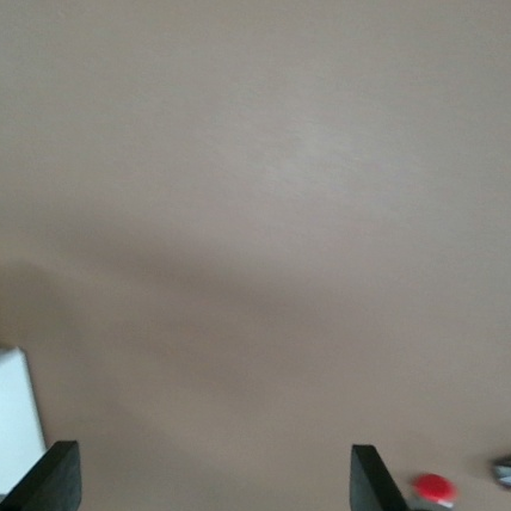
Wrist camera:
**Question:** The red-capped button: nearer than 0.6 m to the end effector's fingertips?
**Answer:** yep

